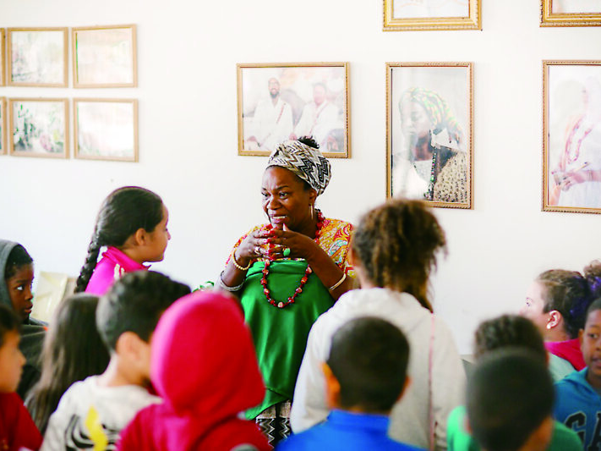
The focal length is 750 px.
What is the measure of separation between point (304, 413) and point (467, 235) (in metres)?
2.12

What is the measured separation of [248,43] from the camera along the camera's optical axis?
4.43 meters

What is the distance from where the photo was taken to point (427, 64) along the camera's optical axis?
13.1 ft

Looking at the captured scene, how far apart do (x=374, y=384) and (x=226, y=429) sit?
13.5 inches

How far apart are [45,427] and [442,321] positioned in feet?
3.82

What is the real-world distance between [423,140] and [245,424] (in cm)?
267

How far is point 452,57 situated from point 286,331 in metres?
1.94

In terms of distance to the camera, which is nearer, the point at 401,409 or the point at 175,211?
the point at 401,409

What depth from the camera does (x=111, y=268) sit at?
8.83ft

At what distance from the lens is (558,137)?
12.4 ft

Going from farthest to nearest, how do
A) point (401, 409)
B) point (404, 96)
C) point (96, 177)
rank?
1. point (96, 177)
2. point (404, 96)
3. point (401, 409)

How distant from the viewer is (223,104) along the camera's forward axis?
14.9 ft

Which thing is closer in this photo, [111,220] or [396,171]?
[111,220]

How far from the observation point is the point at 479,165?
398 centimetres

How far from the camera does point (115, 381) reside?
1874 millimetres

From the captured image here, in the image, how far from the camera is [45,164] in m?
5.11

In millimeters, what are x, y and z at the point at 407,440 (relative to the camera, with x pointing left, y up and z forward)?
(-299, -598, 2075)

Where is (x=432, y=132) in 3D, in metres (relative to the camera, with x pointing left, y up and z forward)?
(-0.72, 0.50, 4.04)

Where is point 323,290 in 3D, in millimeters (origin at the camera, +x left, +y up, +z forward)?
(-87, -248, 2847)

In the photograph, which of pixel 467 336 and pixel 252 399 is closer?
pixel 252 399

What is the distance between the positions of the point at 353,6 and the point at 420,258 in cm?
240

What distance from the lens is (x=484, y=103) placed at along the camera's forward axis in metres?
3.93

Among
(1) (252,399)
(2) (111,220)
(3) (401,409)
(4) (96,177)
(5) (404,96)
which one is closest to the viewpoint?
(1) (252,399)
